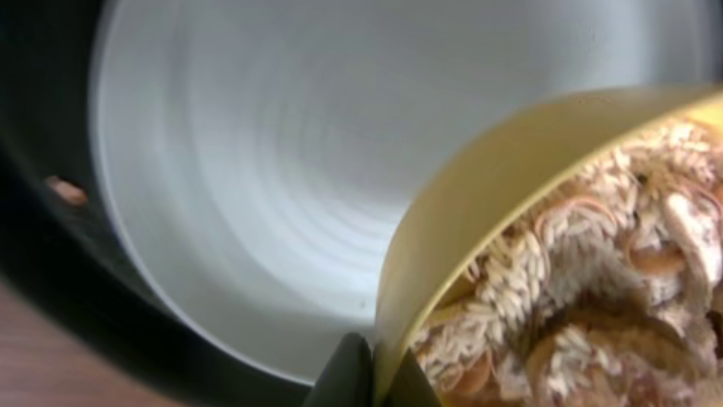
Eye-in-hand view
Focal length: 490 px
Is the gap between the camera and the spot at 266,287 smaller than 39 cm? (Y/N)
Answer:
Y.
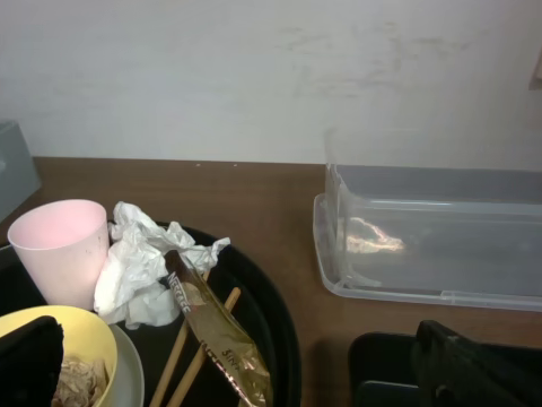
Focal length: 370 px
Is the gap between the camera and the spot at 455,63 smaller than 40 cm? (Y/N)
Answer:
N.
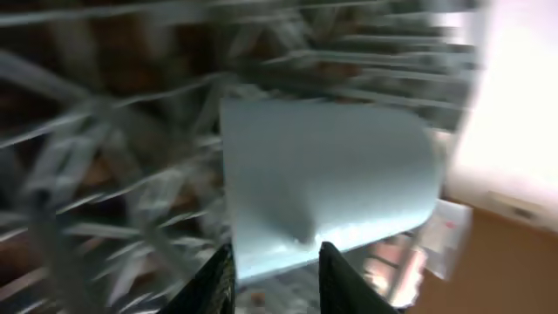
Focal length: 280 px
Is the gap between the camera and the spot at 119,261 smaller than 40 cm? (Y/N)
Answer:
Y.
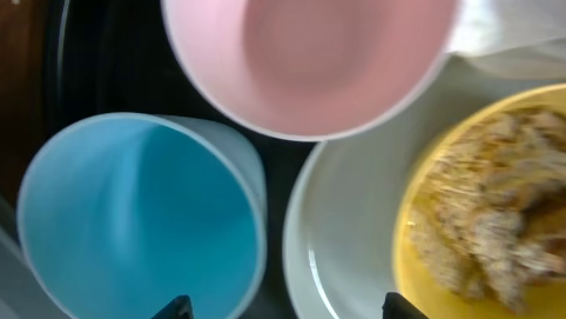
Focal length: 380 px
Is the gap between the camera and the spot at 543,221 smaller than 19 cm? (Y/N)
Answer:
Y.
